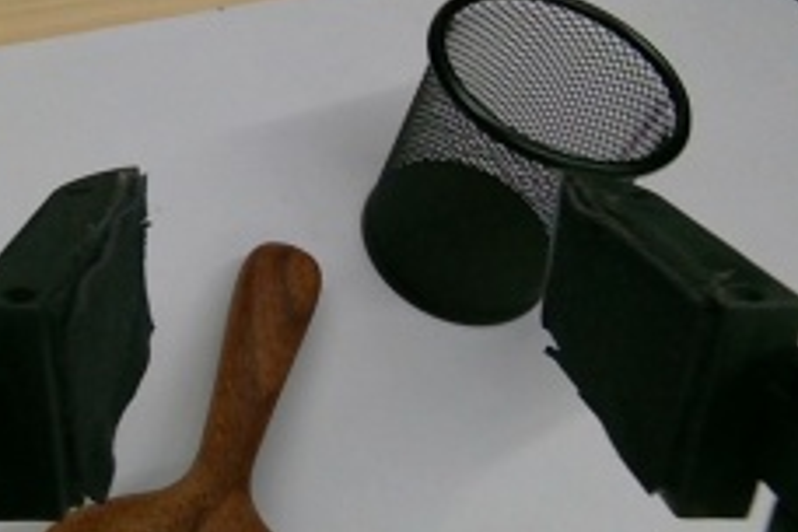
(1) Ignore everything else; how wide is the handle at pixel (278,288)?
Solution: Best guess: 2.1 cm.
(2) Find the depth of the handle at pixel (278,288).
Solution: Somewhere near 26.4 cm.
